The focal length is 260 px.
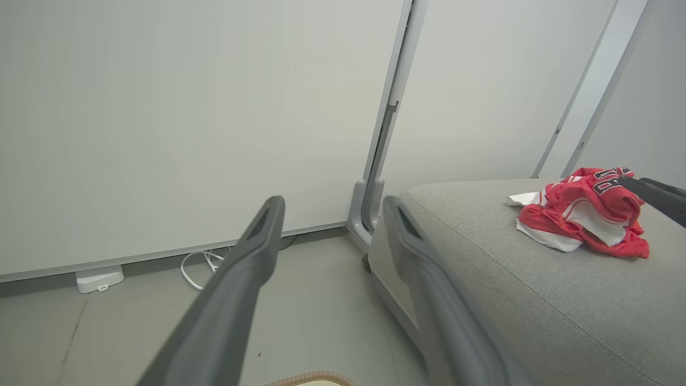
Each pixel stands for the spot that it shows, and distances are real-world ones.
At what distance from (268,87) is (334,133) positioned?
0.216 m

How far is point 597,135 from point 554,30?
573mm

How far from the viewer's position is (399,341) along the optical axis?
2.040 ft

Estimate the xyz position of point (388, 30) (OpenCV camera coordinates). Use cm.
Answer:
(11.9, -40.0, 67.1)

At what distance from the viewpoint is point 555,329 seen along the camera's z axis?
323 mm

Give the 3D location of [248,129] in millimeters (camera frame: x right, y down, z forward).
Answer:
(-221, -131, 615)

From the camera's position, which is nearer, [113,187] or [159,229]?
[113,187]

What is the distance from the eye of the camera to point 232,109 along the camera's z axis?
0.580 meters

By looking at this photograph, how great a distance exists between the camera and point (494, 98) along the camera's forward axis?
0.978 m

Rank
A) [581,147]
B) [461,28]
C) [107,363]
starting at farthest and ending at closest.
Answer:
[581,147] → [461,28] → [107,363]

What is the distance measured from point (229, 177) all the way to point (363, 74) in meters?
0.436

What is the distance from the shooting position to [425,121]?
871 millimetres

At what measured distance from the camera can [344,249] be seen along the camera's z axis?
900mm

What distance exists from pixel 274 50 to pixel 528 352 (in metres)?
0.691

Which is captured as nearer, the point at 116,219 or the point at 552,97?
the point at 116,219

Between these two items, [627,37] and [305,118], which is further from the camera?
[627,37]

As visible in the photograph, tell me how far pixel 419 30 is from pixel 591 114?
1.064 metres

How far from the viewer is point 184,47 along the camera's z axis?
489mm

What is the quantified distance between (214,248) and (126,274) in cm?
22.5

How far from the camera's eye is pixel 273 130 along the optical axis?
64.4 centimetres

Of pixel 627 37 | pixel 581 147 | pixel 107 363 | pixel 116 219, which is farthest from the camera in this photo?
pixel 581 147

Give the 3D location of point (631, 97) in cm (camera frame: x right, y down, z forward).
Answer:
(123.1, -37.5, 104.5)

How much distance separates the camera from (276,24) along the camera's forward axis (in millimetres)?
545
